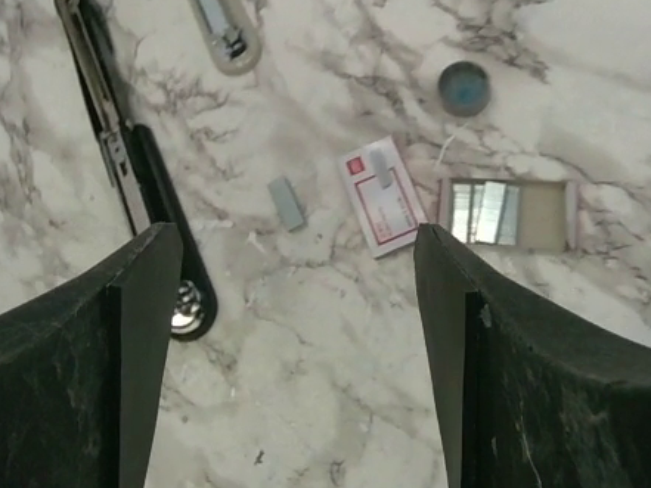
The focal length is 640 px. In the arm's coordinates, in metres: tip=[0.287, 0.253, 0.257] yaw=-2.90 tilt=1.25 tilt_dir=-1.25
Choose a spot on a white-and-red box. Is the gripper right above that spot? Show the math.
White-and-red box: at (377, 180)
Where the gripper would land: (422, 332)
Offset right in the picture ≈ -0.021 m
Offset up in the picture ≈ 0.091 m
Picture right, in the arm's axes = (cos(yaw), sin(yaw)) = (cos(-2.90), sin(-2.90)) = (-0.971, -0.239)
Picture up, in the arm's axes = (-sin(yaw), cos(yaw)) = (0.239, -0.971)
Move = offset right · picture right + offset up · picture up = -0.021 · (-0.971, -0.239) + 0.091 · (0.239, -0.971) = (0.042, -0.083) m
Goal = tip + move = (0.287, 0.253) + (0.042, -0.083) = (0.329, 0.170) m
Distance to move = √(0.042² + (-0.083)²) = 0.093 m
Lined up (within 0.02 m)? 0.093 ≥ 0.02, so no
